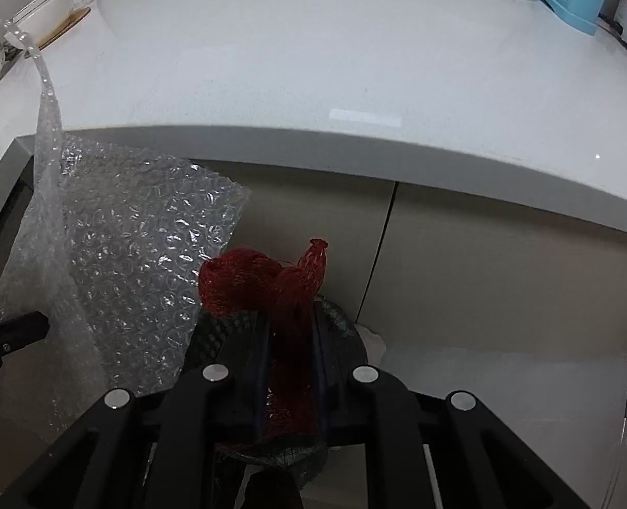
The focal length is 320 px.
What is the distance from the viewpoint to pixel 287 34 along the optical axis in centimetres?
22.6

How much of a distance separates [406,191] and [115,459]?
9.56 inches

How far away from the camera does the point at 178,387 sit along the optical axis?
2.73 inches

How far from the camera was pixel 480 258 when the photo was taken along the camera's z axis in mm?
286

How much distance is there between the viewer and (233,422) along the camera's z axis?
0.07m

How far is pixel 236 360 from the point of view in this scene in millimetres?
86

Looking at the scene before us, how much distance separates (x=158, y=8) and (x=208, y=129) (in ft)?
1.06

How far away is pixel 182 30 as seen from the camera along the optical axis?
10.05 inches

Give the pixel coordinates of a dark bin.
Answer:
[337,317]

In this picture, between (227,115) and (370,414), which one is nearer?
(370,414)

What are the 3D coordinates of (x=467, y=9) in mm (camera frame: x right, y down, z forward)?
(181, -271, 248)

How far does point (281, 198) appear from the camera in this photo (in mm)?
282

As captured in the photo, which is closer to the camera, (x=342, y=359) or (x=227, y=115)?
(x=342, y=359)

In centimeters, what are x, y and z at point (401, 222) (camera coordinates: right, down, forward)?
(7.9, -2.8, 27.6)

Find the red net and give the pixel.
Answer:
[265, 280]

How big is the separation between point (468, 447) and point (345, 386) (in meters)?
0.04

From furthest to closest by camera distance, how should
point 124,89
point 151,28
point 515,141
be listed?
point 151,28, point 124,89, point 515,141

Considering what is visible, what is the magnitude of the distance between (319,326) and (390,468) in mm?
55

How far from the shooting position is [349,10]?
0.24 metres
